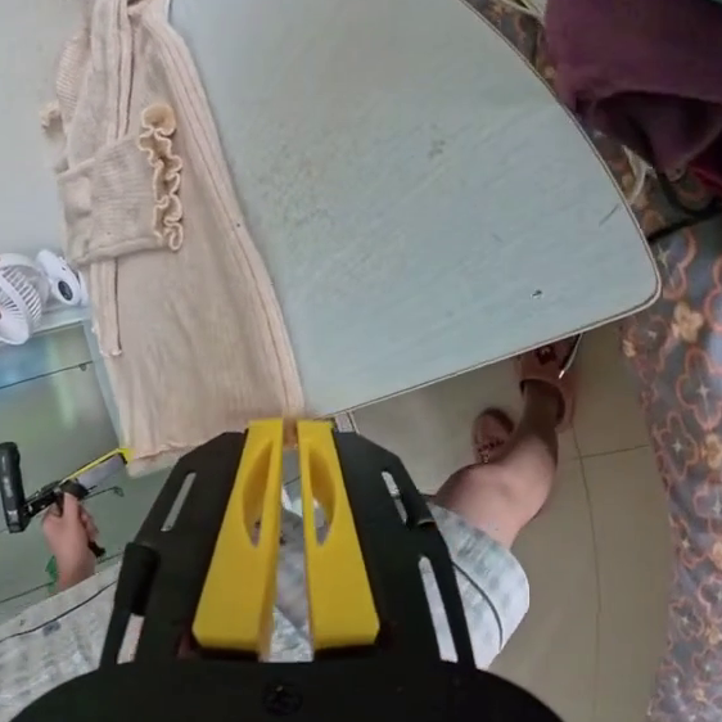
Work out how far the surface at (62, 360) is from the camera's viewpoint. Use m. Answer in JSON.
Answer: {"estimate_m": 0.650}
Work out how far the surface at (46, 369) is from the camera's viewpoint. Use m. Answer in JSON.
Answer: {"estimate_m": 0.621}
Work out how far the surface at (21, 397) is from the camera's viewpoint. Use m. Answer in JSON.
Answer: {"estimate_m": 0.565}
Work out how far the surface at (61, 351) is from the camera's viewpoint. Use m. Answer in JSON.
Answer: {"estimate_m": 0.653}
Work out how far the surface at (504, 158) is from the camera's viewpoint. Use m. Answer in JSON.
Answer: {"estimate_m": 0.094}
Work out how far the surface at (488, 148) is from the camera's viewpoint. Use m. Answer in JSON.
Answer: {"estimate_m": 0.095}
